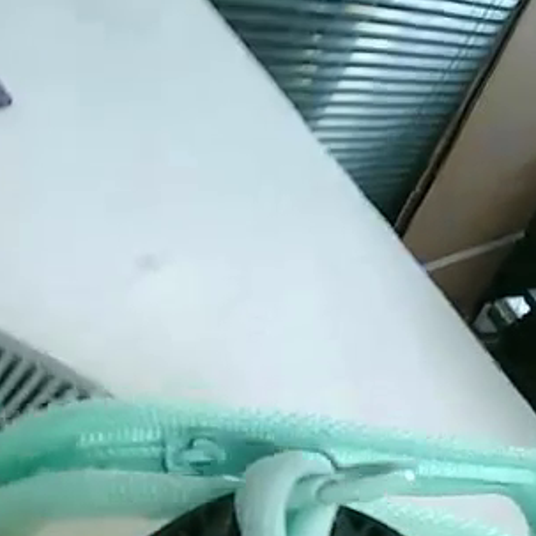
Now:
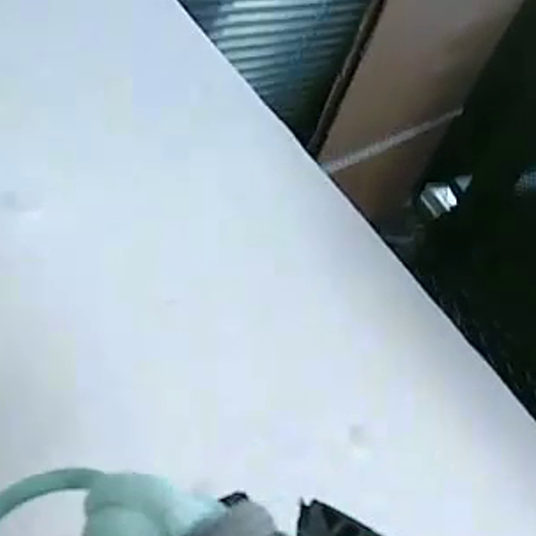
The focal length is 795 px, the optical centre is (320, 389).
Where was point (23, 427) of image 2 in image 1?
hidden
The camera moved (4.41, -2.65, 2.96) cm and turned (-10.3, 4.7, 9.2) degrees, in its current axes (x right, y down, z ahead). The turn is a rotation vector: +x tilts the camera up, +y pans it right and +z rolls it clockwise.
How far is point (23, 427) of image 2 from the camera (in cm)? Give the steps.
In image 1: hidden, so can't triangulate
Depth ≈ 35.6 cm
